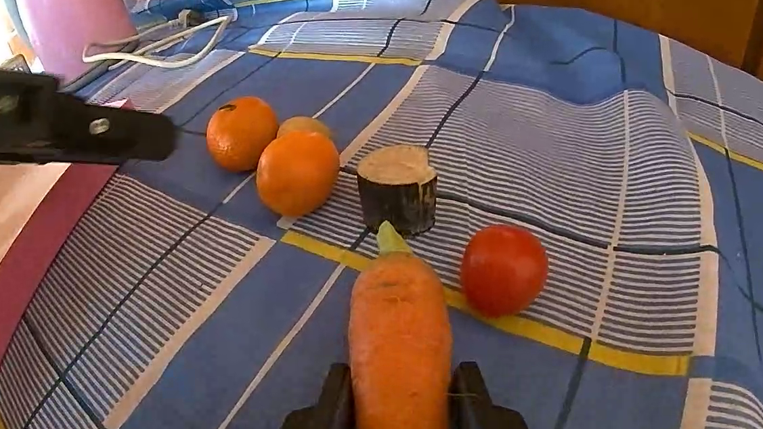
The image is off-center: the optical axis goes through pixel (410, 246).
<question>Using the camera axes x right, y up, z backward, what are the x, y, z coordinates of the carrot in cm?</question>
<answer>[-0.1, -1.7, -10.8]</answer>
